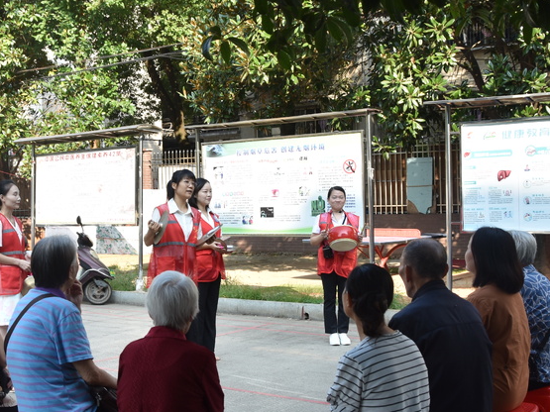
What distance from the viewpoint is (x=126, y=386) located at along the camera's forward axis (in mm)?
3134

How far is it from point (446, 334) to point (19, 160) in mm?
18143

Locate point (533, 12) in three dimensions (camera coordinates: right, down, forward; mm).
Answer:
(1140, -853, 3750)

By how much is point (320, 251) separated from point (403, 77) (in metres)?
5.53

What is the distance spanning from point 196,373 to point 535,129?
7.07m

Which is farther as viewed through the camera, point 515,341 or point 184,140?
point 184,140

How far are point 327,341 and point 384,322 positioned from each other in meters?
6.18

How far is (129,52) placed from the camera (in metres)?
19.1

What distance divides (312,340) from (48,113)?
11858 mm

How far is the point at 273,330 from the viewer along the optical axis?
9.84 m

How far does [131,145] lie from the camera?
12932 millimetres

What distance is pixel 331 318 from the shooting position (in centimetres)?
873

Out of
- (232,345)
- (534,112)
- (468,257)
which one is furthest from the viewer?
(534,112)

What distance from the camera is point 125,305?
40.3 feet

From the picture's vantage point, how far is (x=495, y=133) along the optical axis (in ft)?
31.0

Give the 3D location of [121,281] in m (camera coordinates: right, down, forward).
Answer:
(-2.63, 1.30, 13.65)

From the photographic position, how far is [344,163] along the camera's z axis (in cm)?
1058

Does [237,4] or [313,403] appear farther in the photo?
[237,4]

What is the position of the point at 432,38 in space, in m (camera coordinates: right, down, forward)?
(2.46, -2.63, 13.16)

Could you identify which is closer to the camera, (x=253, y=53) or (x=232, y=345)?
(x=232, y=345)

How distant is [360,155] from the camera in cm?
1045

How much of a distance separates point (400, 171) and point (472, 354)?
1266cm

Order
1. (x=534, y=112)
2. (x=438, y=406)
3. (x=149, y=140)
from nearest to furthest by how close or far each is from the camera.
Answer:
(x=438, y=406), (x=534, y=112), (x=149, y=140)
